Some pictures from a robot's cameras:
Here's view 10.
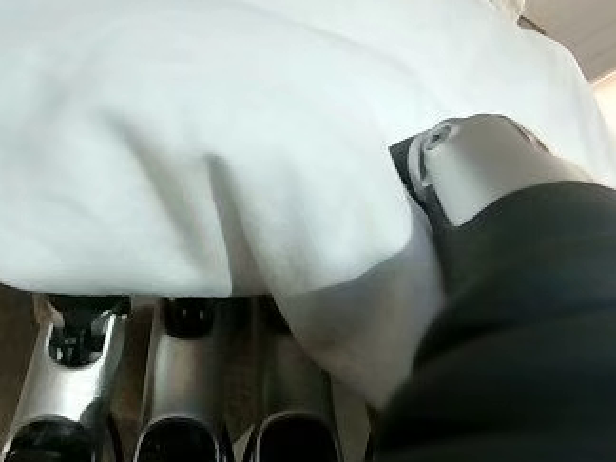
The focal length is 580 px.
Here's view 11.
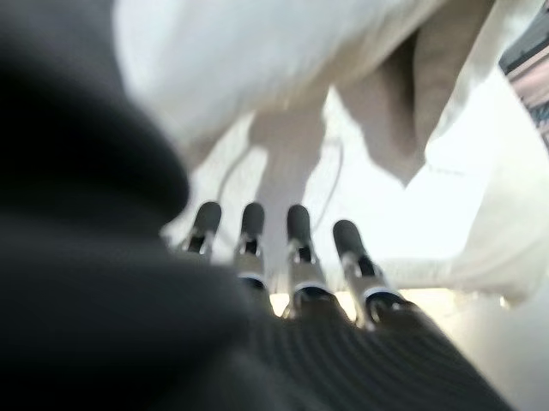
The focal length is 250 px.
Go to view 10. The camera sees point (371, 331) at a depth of 8 centimetres.
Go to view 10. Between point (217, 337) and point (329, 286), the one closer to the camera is point (329, 286).
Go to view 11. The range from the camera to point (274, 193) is 27 centimetres.
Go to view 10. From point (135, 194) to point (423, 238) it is 4 centimetres.
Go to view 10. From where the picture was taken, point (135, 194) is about 8 centimetres away.
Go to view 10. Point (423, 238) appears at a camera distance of 8 centimetres.
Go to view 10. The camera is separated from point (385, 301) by 8 centimetres.
